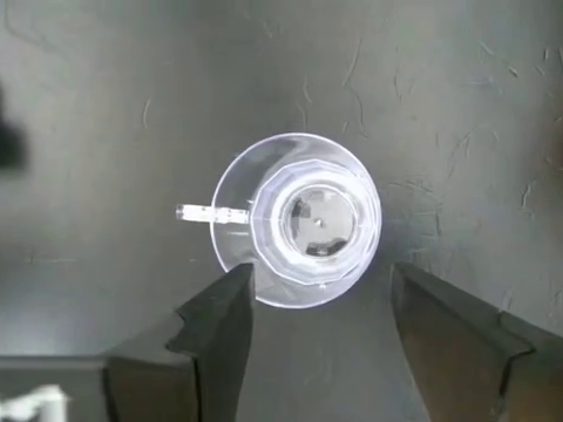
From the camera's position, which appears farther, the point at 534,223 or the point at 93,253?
the point at 93,253

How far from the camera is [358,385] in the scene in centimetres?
21.6

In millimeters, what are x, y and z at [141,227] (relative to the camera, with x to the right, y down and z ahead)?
(-92, 11, 254)

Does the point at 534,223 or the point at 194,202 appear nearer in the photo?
the point at 534,223

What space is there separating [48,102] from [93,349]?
0.577ft

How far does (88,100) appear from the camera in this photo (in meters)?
0.265

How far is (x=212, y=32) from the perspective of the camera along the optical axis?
0.241 m

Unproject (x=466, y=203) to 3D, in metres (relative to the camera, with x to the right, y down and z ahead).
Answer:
(0.099, -0.004, 0.203)

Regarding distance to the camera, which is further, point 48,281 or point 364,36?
point 48,281

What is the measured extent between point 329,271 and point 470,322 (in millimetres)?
113

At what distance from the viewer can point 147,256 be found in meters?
0.252

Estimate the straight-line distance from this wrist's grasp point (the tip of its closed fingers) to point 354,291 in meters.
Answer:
0.116

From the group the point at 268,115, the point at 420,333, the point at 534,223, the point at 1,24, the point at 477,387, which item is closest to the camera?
the point at 477,387

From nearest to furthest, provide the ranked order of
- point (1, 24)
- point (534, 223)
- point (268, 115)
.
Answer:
point (534, 223), point (268, 115), point (1, 24)

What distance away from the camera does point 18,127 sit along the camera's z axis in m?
0.281

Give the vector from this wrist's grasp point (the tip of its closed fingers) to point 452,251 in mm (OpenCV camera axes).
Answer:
(79, 2, 96)

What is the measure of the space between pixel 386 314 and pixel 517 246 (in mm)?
77

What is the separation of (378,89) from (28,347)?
0.970ft

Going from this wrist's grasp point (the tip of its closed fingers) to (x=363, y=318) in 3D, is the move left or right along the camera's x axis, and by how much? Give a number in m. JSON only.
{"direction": "right", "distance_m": 0.034}

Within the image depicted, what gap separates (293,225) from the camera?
19.0 centimetres

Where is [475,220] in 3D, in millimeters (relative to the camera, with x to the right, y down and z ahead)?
(103, 5, 202)

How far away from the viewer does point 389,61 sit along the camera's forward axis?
0.701 ft

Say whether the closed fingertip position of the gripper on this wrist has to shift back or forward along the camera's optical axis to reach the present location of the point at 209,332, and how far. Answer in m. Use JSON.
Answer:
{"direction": "back", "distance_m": 0.042}

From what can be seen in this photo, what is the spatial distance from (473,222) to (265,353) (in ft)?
0.459

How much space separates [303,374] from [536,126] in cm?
18.6

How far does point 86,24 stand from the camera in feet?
0.871

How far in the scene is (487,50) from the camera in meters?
0.201
